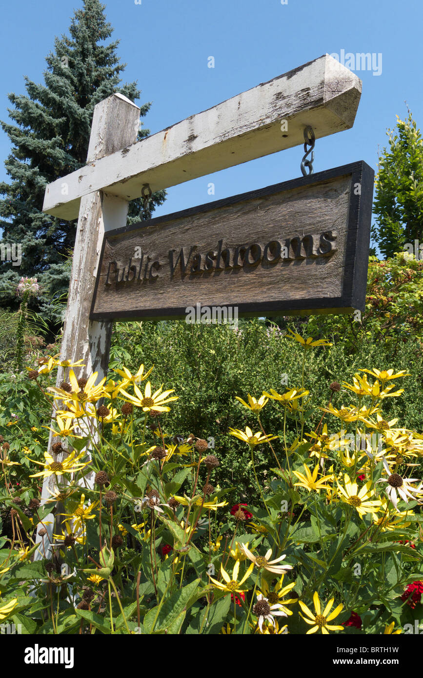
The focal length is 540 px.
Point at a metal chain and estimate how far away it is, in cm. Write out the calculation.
Pixel: (311, 144)
Edges: (306, 175), (309, 125)
Apparent size = sqrt((309 - 306)**2 + (175 - 125)**2) = 50 px
Actual size ~ 11.8 cm
Distance = focal length * actual size / apparent size = 540 * 11.8 / 50 = 127.4 cm
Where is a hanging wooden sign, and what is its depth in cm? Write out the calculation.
Pixel: (245, 253)
Edges: (97, 284), (369, 227)
Apparent size = sqrt((369 - 97)**2 + (284 - 227)**2) = 278 px
Actual size ~ 65.3 cm
Distance = focal length * actual size / apparent size = 540 * 65.3 / 278 = 126.8 cm
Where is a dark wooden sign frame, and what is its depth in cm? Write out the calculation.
Pixel: (277, 307)
Edges: (94, 293), (369, 229)
Apparent size = sqrt((369 - 94)**2 + (293 - 229)**2) = 282 px
Actual size ~ 57.5 cm
Distance = focal length * actual size / apparent size = 540 * 57.5 / 282 = 110.1 cm
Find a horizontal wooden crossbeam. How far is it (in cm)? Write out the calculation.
Pixel: (222, 135)
Edges: (43, 209), (360, 81)
Apparent size = sqrt((360 - 43)**2 + (209 - 81)**2) = 342 px
Actual size ~ 87.8 cm
Distance = focal length * actual size / apparent size = 540 * 87.8 / 342 = 138.6 cm
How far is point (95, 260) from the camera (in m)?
1.72
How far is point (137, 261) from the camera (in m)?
1.58
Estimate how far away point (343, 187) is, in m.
1.12
